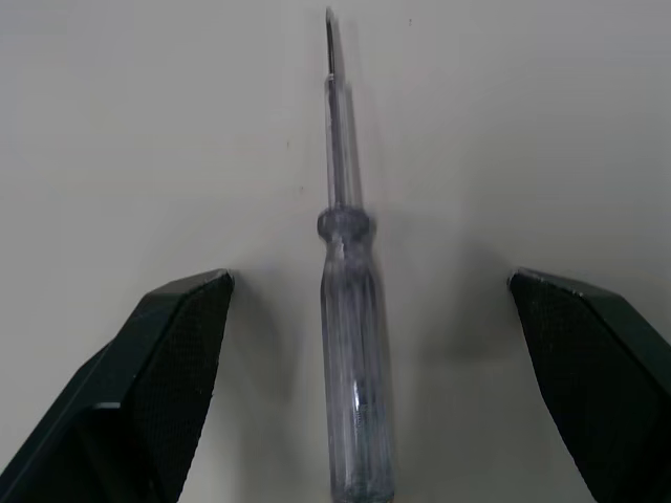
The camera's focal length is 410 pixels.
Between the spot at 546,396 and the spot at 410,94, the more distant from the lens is the spot at 410,94.
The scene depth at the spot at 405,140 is 11cm.
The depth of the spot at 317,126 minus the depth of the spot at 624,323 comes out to 4cm.
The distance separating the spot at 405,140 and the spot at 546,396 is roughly 7cm.
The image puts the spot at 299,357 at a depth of 10cm.
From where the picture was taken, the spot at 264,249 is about 10cm away.
